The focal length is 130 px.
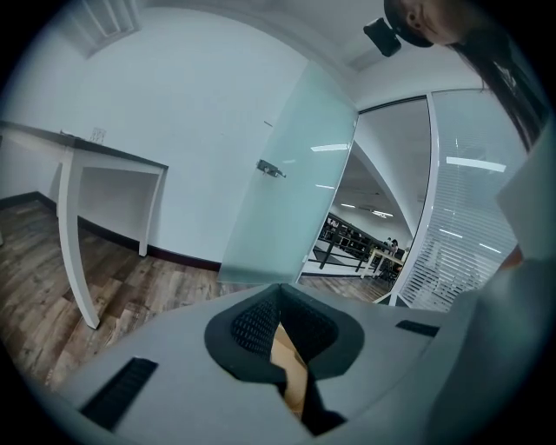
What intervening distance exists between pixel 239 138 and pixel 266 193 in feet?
1.73

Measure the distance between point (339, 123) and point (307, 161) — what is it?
71.5 cm

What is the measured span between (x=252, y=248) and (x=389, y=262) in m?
5.10

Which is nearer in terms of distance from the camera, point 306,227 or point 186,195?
point 186,195

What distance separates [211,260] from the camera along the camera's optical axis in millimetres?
1153

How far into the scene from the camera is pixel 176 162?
32.68 inches

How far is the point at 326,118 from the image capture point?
1.18 metres

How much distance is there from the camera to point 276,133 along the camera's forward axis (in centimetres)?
102.6

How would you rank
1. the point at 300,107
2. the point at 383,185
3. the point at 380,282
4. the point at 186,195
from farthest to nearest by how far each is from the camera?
the point at 380,282, the point at 383,185, the point at 300,107, the point at 186,195

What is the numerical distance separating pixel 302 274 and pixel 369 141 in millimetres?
2663

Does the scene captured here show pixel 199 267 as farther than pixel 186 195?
Yes

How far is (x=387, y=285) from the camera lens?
10.131ft

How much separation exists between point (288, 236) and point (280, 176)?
0.59 meters

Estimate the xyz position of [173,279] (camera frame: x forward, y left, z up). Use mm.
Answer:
(822, 835, -457)

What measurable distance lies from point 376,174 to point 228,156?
2972 millimetres

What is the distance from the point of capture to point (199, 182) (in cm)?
94.8

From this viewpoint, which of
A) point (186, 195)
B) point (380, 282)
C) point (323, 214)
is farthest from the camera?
point (380, 282)

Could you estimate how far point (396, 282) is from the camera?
719mm

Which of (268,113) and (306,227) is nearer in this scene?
(268,113)

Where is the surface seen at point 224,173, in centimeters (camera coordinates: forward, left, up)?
(100.9, 45.4, 40.1)

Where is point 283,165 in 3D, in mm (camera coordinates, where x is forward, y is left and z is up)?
(1116, -39, 500)

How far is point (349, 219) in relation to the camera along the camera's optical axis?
5875mm

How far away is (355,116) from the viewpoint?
135.8 cm
